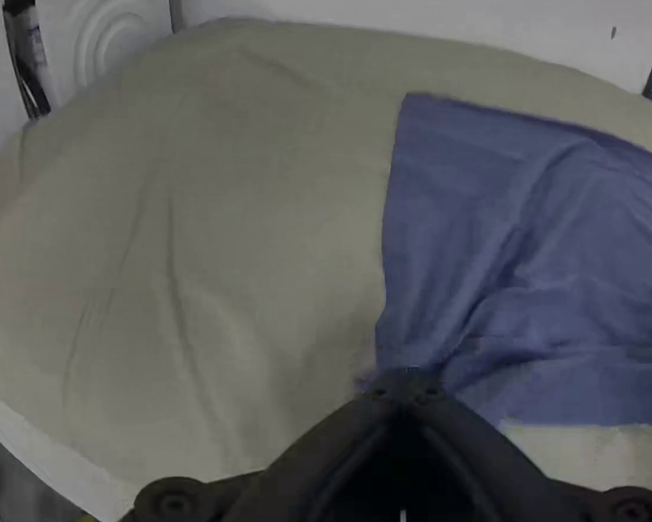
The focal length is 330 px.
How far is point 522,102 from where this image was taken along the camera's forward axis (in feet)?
1.573

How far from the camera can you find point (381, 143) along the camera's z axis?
1.196ft

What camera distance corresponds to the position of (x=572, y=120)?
1.454 feet

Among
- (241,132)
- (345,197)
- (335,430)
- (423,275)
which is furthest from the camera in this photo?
(241,132)

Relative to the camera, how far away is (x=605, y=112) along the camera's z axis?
1.638 feet

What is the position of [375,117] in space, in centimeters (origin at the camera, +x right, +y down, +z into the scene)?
(6.0, -18.7, 40.8)

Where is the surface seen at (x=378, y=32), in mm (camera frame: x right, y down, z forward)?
(122, -676, 828)

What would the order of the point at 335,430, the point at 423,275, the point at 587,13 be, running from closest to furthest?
1. the point at 335,430
2. the point at 423,275
3. the point at 587,13

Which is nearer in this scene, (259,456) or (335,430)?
(335,430)

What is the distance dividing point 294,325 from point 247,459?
0.308 ft

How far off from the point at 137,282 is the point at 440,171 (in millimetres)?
303

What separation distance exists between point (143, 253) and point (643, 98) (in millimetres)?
1363

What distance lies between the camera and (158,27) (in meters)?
0.894

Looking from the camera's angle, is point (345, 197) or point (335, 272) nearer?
point (335, 272)

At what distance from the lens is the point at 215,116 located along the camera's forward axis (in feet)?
1.393

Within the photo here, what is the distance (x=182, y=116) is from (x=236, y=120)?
97mm

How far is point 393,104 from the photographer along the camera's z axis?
0.436 m

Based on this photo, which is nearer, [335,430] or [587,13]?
[335,430]

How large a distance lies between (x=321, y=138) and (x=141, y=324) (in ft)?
0.900

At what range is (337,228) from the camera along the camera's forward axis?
0.926 feet

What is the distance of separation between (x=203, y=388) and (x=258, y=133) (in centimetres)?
29.5

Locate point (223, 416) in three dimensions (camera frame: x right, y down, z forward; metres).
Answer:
(-0.069, 0.098, 0.197)

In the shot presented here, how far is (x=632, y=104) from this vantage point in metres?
0.584
